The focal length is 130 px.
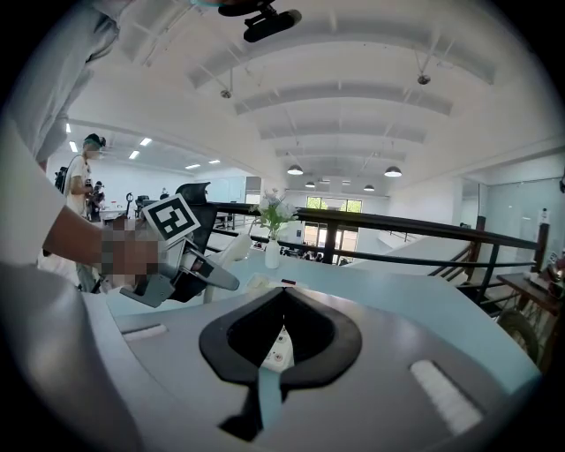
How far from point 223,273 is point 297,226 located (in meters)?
7.118

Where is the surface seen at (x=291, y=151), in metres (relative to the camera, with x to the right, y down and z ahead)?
(0.342, -2.963, 5.064)

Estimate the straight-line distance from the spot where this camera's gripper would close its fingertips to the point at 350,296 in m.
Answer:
0.396

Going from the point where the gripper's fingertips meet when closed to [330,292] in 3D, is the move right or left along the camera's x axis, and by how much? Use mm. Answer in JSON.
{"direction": "right", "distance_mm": 163}

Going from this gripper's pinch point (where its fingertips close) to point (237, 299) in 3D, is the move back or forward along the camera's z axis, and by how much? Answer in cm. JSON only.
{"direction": "back", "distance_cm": 2.6}

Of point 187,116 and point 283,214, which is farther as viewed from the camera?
point 187,116

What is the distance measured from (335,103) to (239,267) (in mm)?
4065

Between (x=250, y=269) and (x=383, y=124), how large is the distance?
4757mm

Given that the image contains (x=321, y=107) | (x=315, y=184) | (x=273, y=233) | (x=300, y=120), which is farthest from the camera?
(x=315, y=184)

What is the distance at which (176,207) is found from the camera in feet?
0.546

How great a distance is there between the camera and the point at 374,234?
15.005 feet

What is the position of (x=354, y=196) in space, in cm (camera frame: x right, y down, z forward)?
(328.6, -125.9, 567.7)

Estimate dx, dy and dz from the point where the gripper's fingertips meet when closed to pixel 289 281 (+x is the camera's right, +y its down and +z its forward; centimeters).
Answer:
(2.2, 10.3, 23.8)

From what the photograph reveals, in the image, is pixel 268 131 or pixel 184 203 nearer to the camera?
pixel 184 203

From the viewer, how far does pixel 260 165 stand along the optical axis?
17.228ft

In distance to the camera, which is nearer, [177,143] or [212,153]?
[177,143]

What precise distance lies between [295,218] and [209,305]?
51.0 centimetres

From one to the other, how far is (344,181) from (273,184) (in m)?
3.362

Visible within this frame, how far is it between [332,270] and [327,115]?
165.38 inches

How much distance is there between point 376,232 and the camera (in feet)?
15.014

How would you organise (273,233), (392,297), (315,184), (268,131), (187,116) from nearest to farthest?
1. (392,297)
2. (273,233)
3. (187,116)
4. (268,131)
5. (315,184)

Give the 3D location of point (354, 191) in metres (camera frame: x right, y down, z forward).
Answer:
(3.299, -1.510, 5.673)

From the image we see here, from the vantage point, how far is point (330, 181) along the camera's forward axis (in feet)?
18.989

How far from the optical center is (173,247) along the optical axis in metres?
0.149

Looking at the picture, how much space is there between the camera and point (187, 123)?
7.914 feet

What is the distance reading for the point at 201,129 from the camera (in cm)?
280.1

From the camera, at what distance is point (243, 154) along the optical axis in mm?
4356
